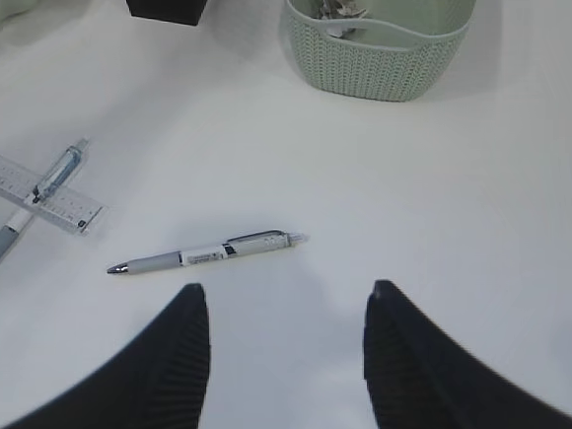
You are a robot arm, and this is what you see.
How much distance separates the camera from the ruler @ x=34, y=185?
Maybe 40.4 centimetres.
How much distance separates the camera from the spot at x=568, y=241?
Maybe 37.6 centimetres.
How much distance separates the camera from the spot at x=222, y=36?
Maybe 48.3 centimetres.
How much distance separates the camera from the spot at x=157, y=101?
Maybe 44.8 centimetres.
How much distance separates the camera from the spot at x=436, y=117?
Maybe 43.2 centimetres.
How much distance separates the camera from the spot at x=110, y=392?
Maybe 7.4 centimetres.
